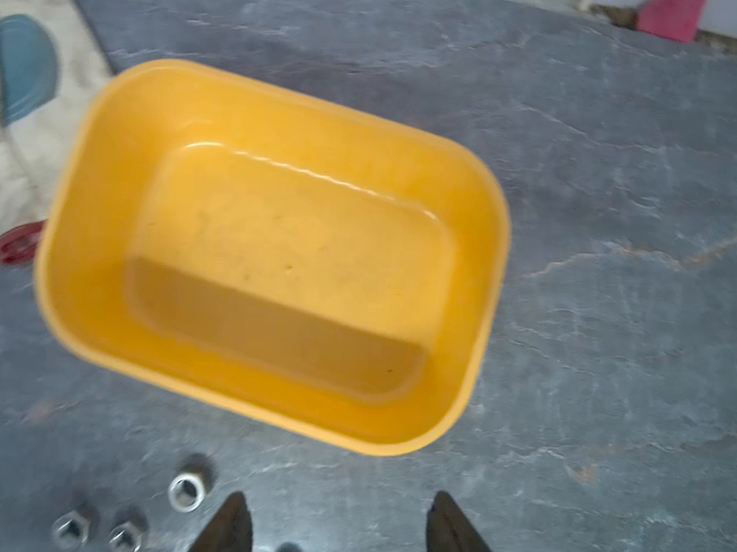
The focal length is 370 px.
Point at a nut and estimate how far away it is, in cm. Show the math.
Pixel: (69, 532)
Edges: (53, 539), (90, 521)
Apparent size = √((90 - 53)² + (539 - 521)²) = 41 px
Physical size ≈ 2.8 cm
Distance = focal length × physical size / apparent size = 370 × 2.8 / 41 = 25.3 cm
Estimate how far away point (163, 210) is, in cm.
26.2
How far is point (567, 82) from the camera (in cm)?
26.9
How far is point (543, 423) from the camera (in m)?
0.252
